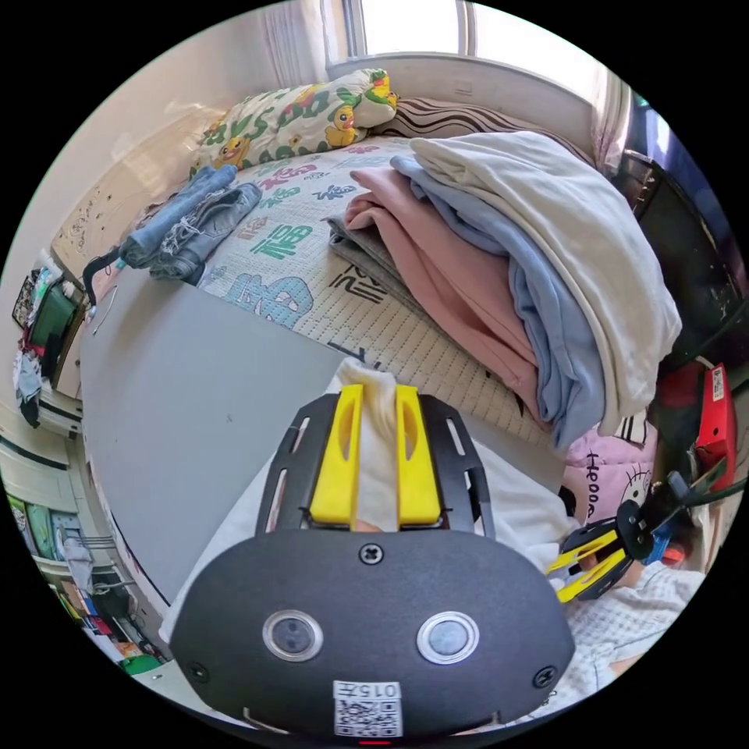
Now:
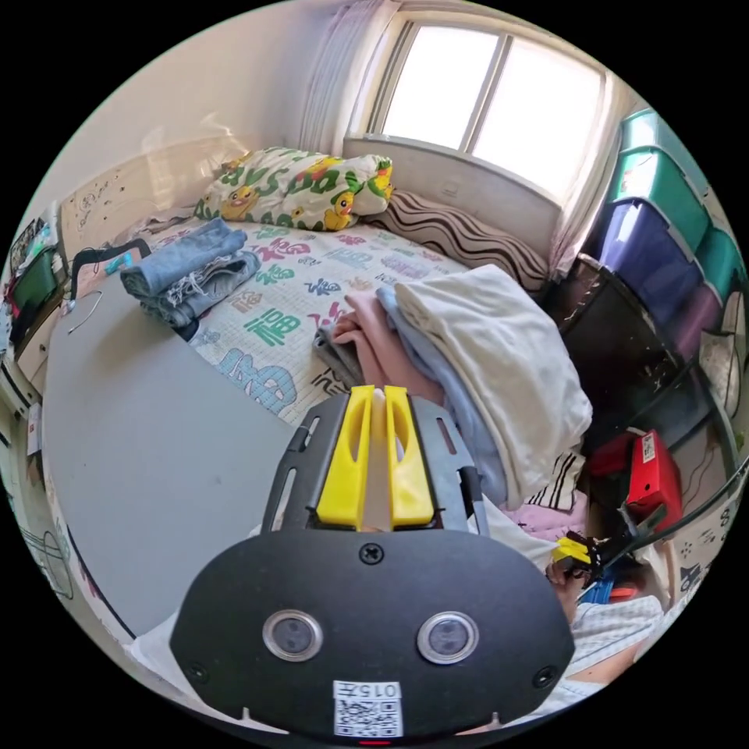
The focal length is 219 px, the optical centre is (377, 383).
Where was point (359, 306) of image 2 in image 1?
[372, 179]
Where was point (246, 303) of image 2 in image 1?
[251, 230]
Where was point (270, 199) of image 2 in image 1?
[262, 138]
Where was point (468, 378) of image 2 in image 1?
[540, 235]
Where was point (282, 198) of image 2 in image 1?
[275, 133]
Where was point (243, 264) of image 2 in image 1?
[238, 193]
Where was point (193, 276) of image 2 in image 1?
[185, 220]
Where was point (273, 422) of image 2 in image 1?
[287, 339]
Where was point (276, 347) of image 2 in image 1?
[286, 259]
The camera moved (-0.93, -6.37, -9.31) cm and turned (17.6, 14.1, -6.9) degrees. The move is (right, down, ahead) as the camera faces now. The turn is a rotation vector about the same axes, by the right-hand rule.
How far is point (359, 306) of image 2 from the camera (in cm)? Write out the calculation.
Same point in image 1: (372, 179)
Lens distortion: too large to triangulate
Depth: about 38.7 cm
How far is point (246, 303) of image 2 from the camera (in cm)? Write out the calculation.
Same point in image 1: (251, 230)
Lens distortion: too large to triangulate
Depth: about 50.7 cm
